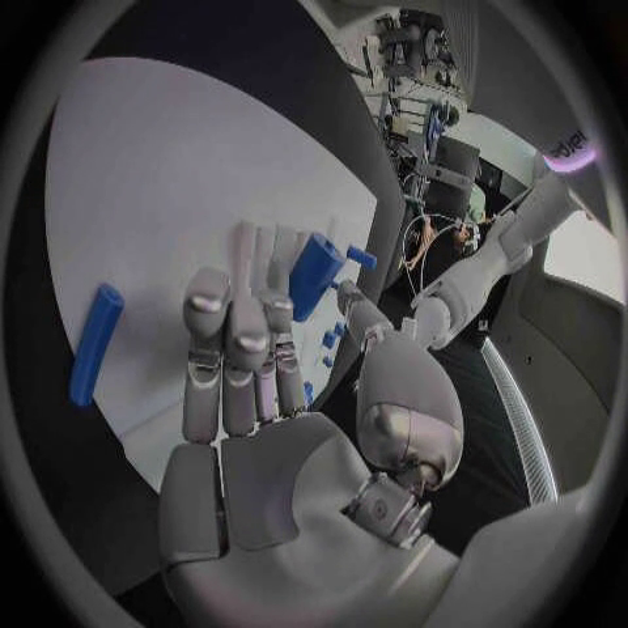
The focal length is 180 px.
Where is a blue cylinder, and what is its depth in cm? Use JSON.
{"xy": [319, 261], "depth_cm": 14.4}
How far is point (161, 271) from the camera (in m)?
0.07
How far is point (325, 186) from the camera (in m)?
0.16
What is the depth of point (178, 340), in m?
0.10
